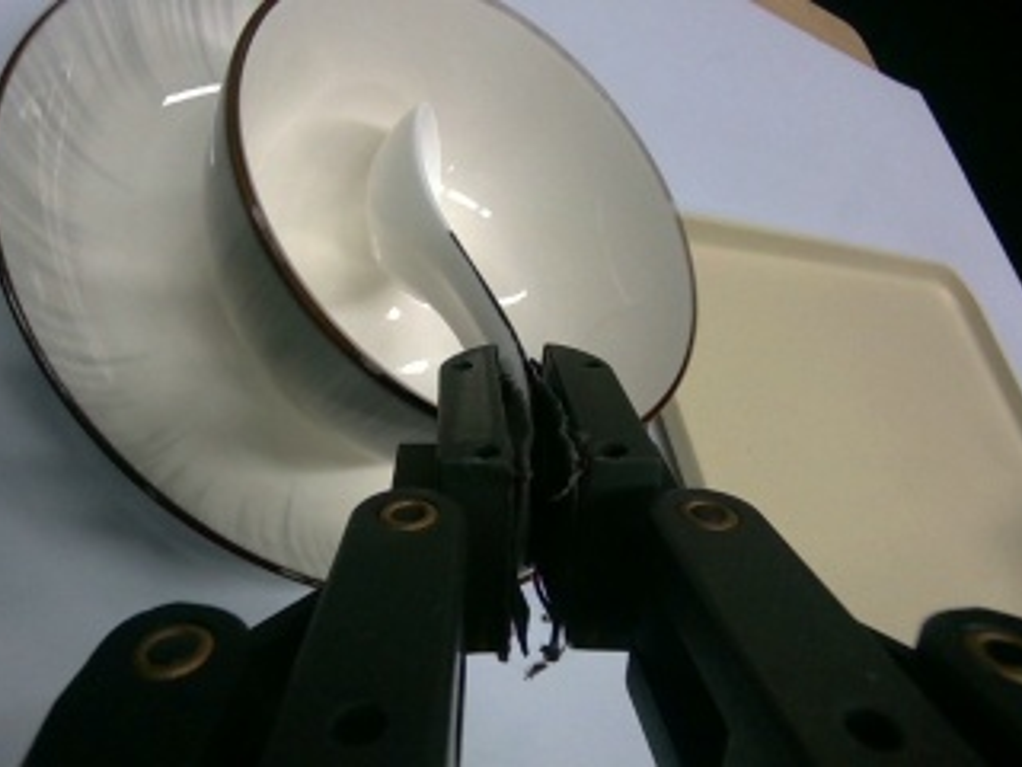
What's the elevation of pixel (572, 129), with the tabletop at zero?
Around 0.06 m.
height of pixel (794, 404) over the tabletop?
Around 0.00 m.
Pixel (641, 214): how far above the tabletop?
Around 0.07 m.
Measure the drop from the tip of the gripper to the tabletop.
Around 0.08 m.
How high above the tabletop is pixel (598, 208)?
Around 0.06 m.
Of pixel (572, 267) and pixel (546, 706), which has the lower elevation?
Pixel (546, 706).
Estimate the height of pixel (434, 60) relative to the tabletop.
Around 0.06 m.
